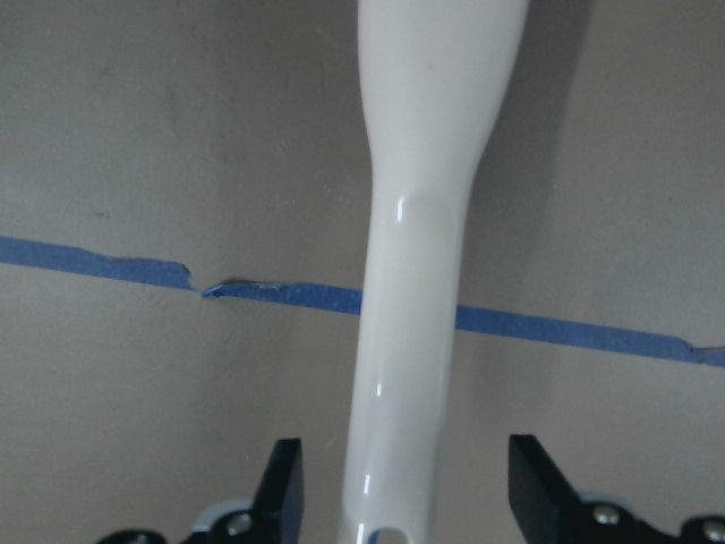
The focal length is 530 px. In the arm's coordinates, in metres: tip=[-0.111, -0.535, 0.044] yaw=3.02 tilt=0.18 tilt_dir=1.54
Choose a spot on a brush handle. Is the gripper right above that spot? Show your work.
Brush handle: pixel (419, 227)
Going straight down, the gripper lands at: (403, 463)
Offset right in the image ≈ 0.003 m
Offset up in the image ≈ 0.075 m
Image right, in the arm's axes = (cos(yaw), sin(yaw)) = (cos(3.02), sin(3.02)) = (-0.993, 0.121)
Image up, in the arm's axes = (-sin(yaw), cos(yaw)) = (-0.121, -0.993)
Move = offset right · image right + offset up · image up = 0.003 · (-0.993, 0.121) + 0.075 · (-0.121, -0.993) = (-0.012, -0.074) m
Goal = tip + move = (-0.111, -0.535) + (-0.012, -0.074) = (-0.123, -0.609) m
Length of the move = √((-0.012)² + (-0.074)²) = 0.075 m
Lined up (within 0.02 m)? 0.075 ≥ 0.02, so no
